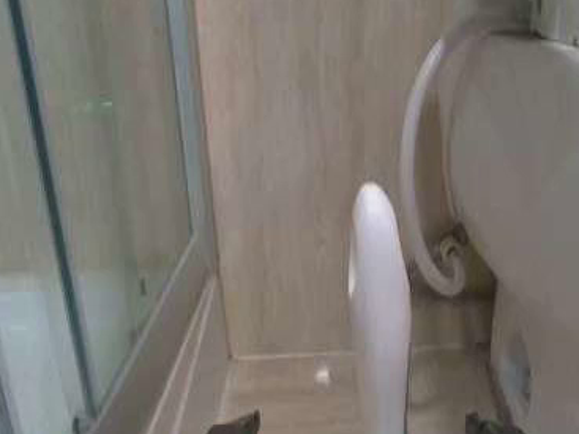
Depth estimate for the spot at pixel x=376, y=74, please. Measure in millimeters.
752
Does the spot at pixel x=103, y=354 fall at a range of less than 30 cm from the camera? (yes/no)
No.
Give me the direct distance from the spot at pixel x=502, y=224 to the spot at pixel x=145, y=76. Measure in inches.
17.3
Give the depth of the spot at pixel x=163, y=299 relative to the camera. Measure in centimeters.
63.0
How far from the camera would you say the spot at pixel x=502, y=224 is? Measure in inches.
20.2
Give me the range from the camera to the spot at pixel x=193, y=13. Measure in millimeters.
727
